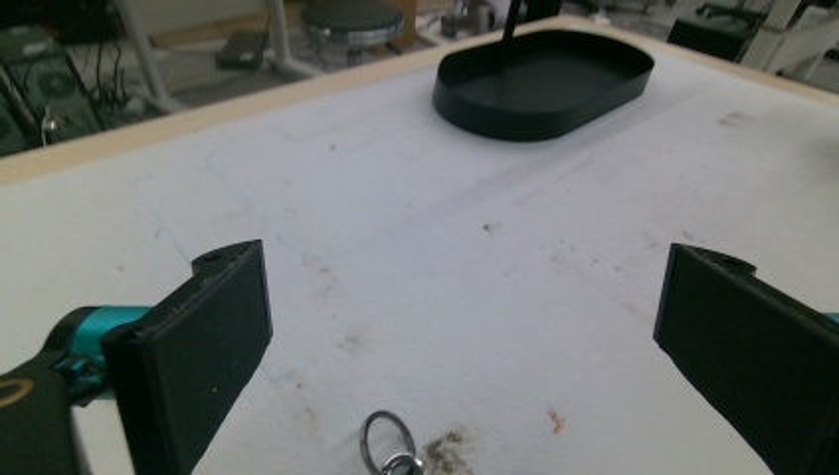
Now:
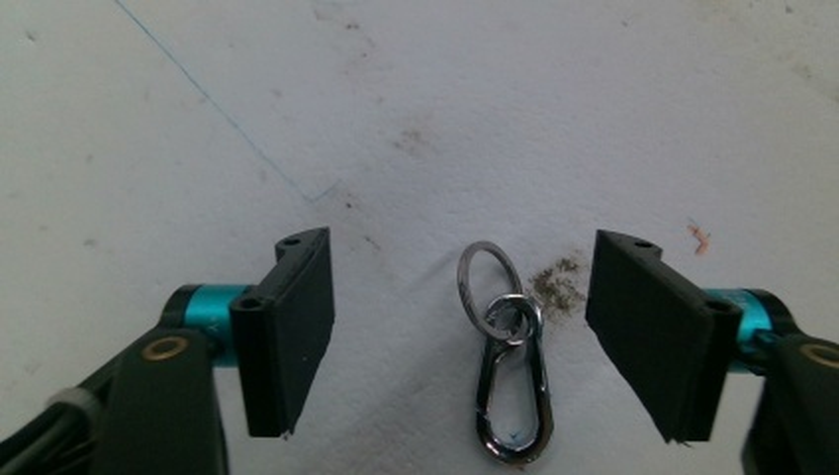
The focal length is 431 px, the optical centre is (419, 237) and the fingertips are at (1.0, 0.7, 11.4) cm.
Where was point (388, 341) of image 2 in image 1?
out of view
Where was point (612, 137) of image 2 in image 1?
[493, 346]
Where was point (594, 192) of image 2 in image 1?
[478, 384]
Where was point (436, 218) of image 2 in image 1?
[359, 398]
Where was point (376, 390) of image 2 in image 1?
out of view
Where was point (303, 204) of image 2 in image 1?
[267, 383]
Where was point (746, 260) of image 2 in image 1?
[593, 440]
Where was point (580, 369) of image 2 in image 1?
out of view
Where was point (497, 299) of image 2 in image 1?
[393, 456]
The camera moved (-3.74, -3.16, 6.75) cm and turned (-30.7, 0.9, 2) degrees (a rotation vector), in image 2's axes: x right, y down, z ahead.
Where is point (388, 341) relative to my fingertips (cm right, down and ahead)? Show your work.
Same point in image 1: out of view, so can't triangulate
Depth ~ 13.8 cm
Right of the camera = (x - centre x) * depth / focal length = (388 - 419) * 13.8 / 431 = -1.0 cm
Down from the camera = (y - centre y) * depth / focal length = (341 - 237) * 13.8 / 431 = 3.3 cm
From the fingertips = (right, down, depth) - fingertips = (-1.0, 3.3, 13.8) - (1.0, 0.7, 11.4) = (-2.0, 2.6, 2.4) cm
Between the fingers? no
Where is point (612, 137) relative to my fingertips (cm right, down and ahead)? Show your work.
Same point in image 1: (493, 346)
Lens distortion: small
Corrected for the turn = (493, 346) rotated by (30.7, -0.9, -2) degrees = (486, 107)
Disparity in x = 486 - 612 = -126 px
Pixels from centre = 486 - 419 = 67 px
Depth = (focal length * move right - pixels from centre * move ahead) / disparity = (431 * (-3.74) - 67 * 6.75) / (-126) = (-1611.94 - 452.25) / (-126) = -2064.19 / (-126) = 16.4 cm
Right of the camera = (x - centre x) * depth / focal length = (612 - 419) * 16.4 / 431 = 7.3 cm
Down from the camera = (y - centre y) * depth / focal length = (137 - 237) * 16.4 / 431 = -3.8 cm
From the fingertips = (right, down, depth) - fingertips = (7.3, -3.8, 16.4) - (1.0, 0.7, 11.4) = (6.3, -4.5, 5.0) cm
Between the fingers? no
